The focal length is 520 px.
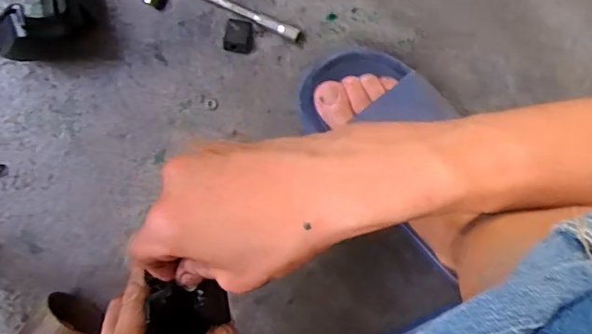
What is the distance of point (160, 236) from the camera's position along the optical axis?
0.832 ft

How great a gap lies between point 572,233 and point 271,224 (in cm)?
13.7

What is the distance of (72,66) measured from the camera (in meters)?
0.473

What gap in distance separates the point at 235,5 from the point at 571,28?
335 mm

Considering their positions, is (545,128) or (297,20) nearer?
(545,128)

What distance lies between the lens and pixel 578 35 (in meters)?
0.522

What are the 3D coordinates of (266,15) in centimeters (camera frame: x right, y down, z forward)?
(-2.8, -14.4, 49.4)

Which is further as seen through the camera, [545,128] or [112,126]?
[112,126]

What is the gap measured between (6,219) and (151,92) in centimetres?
17.7

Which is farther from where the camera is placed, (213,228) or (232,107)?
(232,107)

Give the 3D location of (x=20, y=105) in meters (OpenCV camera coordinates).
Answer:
(-0.252, -0.057, 0.480)

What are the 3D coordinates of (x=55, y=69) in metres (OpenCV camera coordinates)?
(-0.220, -0.090, 0.478)

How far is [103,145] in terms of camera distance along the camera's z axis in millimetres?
491

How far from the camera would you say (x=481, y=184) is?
23.3 centimetres

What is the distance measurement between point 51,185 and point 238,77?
20.2 centimetres

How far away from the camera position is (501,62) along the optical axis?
0.527m

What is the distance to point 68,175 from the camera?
0.498m

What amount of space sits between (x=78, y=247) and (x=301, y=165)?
13.20 inches

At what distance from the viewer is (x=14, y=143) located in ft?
1.593

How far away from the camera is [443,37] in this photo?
0.518 meters

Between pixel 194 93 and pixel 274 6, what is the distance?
4.46 inches
